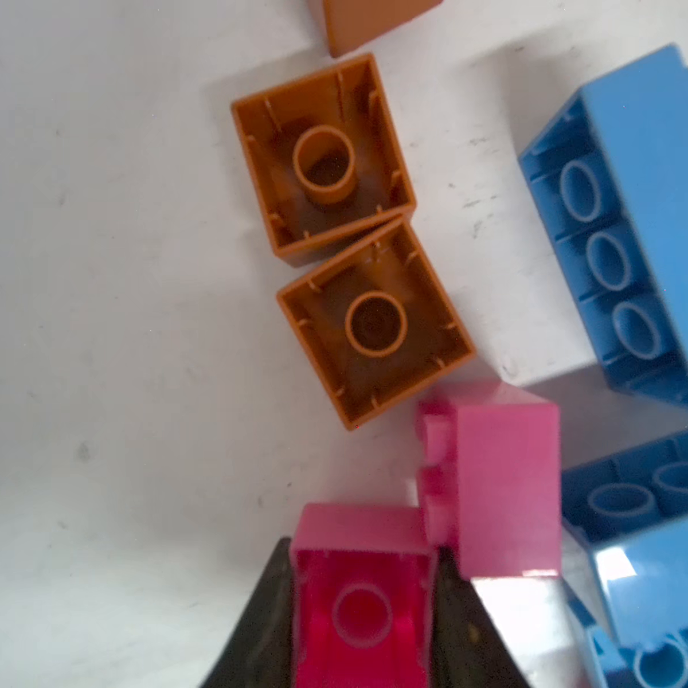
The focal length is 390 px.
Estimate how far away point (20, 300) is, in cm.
10.7
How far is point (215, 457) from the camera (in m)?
0.11
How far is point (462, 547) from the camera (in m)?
0.07
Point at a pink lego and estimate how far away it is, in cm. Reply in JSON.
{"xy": [487, 428], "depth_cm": 7.5}
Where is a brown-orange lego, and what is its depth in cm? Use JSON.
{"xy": [323, 104], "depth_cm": 8.9}
